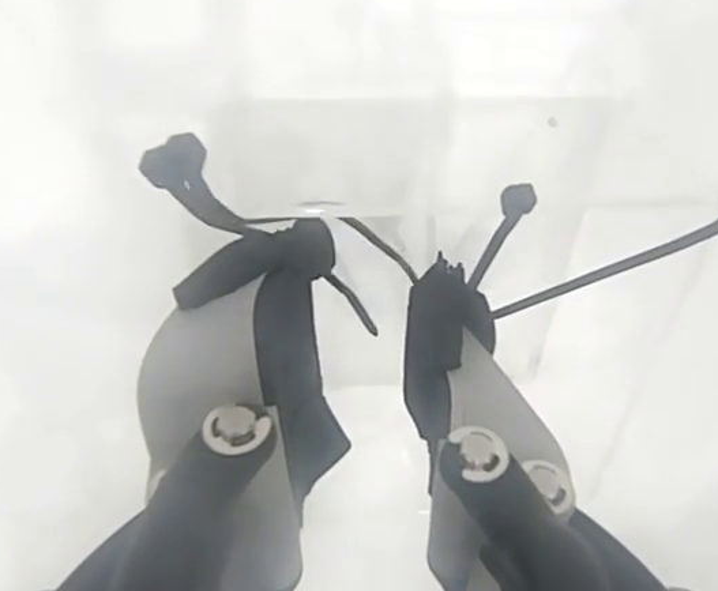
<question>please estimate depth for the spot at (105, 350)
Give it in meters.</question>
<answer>Close to 0.168m.</answer>
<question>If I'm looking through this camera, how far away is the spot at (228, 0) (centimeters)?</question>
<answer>11.7cm.</answer>
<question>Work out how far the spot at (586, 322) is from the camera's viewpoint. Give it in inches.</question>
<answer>Maybe 7.0in.</answer>
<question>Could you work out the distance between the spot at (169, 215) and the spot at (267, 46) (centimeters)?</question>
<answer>Roughly 4.6cm.</answer>
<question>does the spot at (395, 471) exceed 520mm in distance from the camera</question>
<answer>no</answer>
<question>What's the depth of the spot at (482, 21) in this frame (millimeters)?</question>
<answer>123mm from the camera.</answer>
